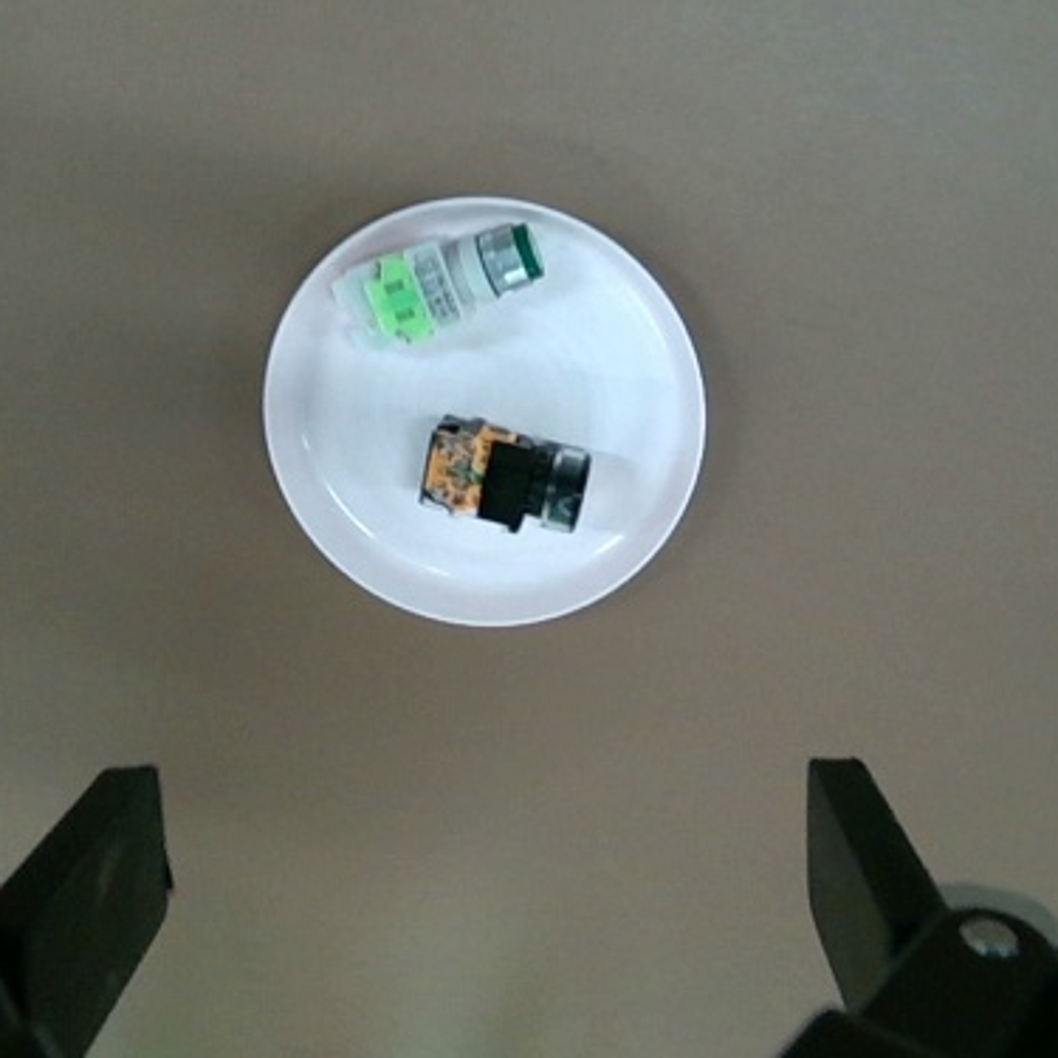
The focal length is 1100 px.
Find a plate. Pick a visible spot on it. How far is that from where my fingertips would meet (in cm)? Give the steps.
Where the fingertips would meet: pixel (484, 783), depth ≈ 16.4 cm
Plate: pixel (579, 359), depth ≈ 45.9 cm
Forward = object depth - fingertip depth = 45.9 - 16.4 = 29.5 cm
Right of the fingertips ≈ 2.0 cm
Down from the fingertips ≈ -7.1 cm
Straight-line distance = sqrt(forward^2 + right^2 + down^2) = sqrt(29.5^2 + 2.0^2 + (-7.1)^2) = 30.4 cm
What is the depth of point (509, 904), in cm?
52.9
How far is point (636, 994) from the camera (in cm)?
53.6
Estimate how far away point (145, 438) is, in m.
0.484
